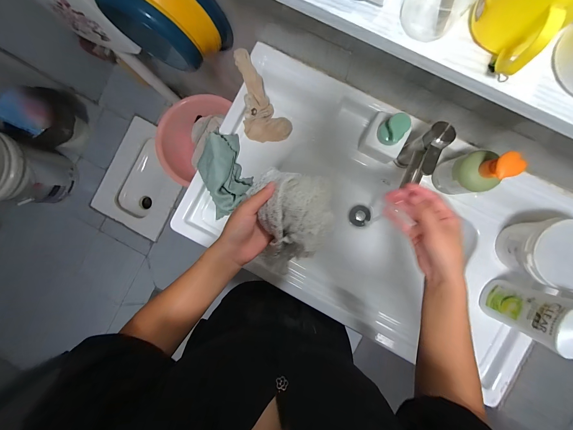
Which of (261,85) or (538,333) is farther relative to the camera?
(261,85)

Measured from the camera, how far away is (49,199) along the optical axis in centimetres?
130.7

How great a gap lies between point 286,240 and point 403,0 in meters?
0.287

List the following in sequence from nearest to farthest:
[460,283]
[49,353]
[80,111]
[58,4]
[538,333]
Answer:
[460,283], [538,333], [58,4], [49,353], [80,111]

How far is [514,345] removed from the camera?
54.9 centimetres

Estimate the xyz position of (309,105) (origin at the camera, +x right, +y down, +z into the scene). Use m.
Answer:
(0.053, -0.249, 0.596)

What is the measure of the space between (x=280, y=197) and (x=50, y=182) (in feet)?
4.979

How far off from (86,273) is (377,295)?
4.283 ft

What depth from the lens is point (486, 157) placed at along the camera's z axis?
449 mm

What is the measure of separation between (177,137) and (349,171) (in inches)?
28.89

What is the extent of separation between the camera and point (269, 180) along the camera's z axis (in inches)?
14.43

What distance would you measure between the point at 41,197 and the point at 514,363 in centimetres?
184.9

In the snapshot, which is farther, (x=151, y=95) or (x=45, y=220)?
(x=151, y=95)

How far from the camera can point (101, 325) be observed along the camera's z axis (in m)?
1.268

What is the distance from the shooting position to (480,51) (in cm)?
24.6

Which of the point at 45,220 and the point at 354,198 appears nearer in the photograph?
the point at 354,198

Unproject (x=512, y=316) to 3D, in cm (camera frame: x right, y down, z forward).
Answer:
(41.2, 18.5, 47.7)

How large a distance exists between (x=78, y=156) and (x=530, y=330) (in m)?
1.891

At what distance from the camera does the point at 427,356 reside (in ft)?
1.175

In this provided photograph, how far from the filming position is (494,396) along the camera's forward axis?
543 millimetres

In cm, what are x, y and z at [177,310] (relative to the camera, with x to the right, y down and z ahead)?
(-14.1, 12.3, 33.9)

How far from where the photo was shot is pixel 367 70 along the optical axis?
0.486 meters

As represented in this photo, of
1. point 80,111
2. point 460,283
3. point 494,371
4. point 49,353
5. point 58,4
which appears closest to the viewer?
point 460,283
